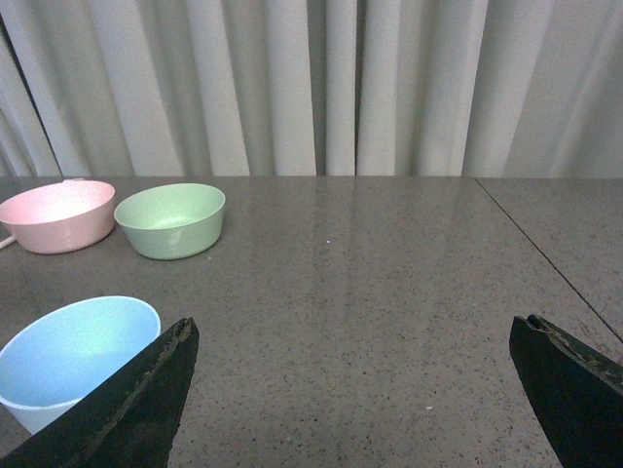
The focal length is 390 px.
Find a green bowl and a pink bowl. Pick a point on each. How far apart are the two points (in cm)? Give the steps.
Green bowl: at (161, 234), depth ≈ 38.5 cm
Pink bowl: at (68, 226), depth ≈ 40.8 cm
Difference in the image plane ≈ 10.9 cm
Depth difference = 40.8 - 38.5 = 2.3 cm
Total distance = √(difference in the image plane² + depth difference²) = √(10.9² + 2.3²) = 11.1 cm
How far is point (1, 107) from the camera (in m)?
0.589
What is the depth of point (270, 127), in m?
0.614
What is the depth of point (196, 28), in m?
0.527
